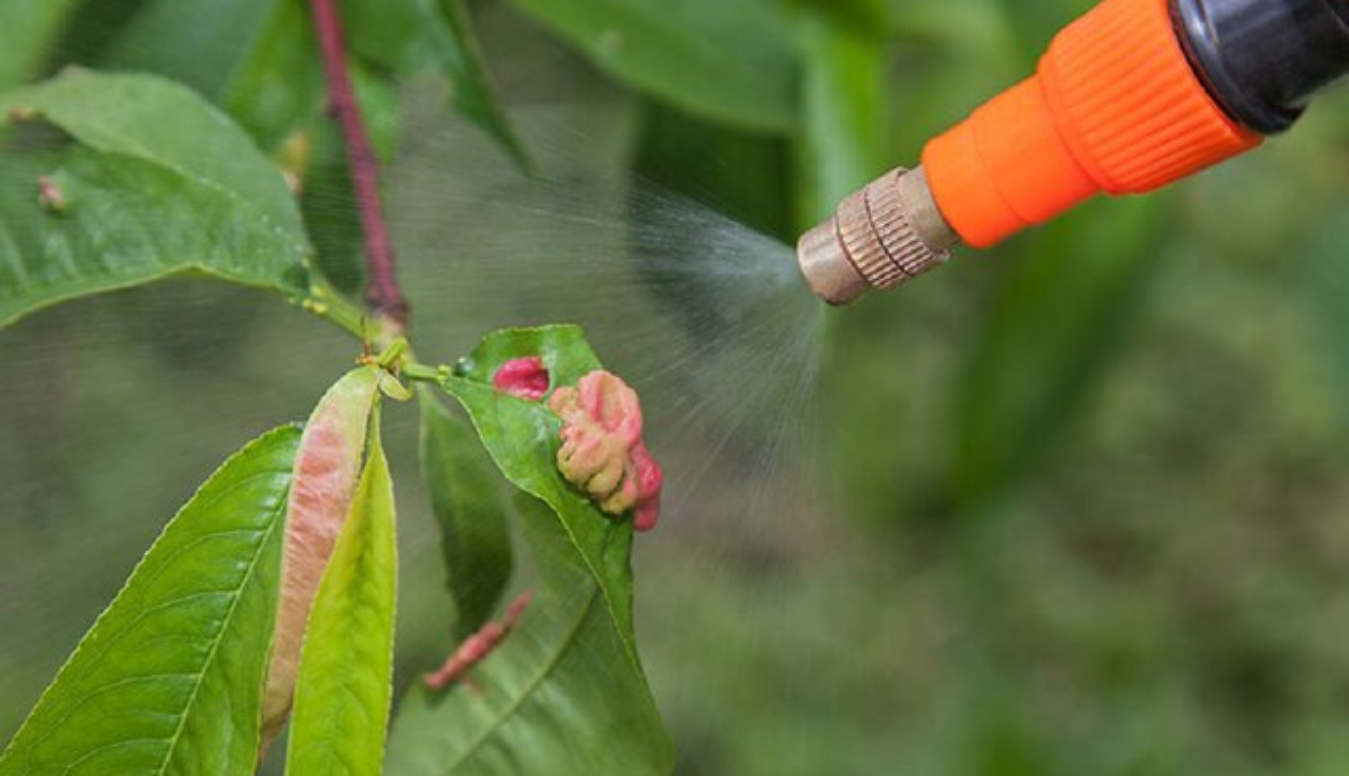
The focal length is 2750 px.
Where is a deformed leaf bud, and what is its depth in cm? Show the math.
Position in the image: (608, 448)
Edges: (580, 380), (643, 530)
Size in the image = sqrt((643 - 580)^2 + (530 - 380)^2) = 163 px
Actual size: about 2.3 cm
Depth = focal length * actual size / size in the image = 2750 * 2.3 / 163 = 38.8 cm
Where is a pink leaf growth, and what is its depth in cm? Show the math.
Position in the image: (317, 524)
Edges: (266, 739), (350, 372)
Size in the image = sqrt((350 - 266)^2 + (739 - 372)^2) = 376 px
Actual size: about 5.1 cm
Depth = focal length * actual size / size in the image = 2750 * 5.1 / 376 = 37.3 cm
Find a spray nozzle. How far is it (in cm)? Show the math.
Position in the image: (875, 239)
Edges: (806, 279), (934, 205)
Size in the image = sqrt((934 - 806)^2 + (279 - 205)^2) = 148 px
Actual size: about 2.1 cm
Depth = focal length * actual size / size in the image = 2750 * 2.1 / 148 = 39.0 cm
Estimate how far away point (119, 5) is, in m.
0.490
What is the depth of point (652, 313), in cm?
44.8
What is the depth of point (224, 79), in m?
0.497
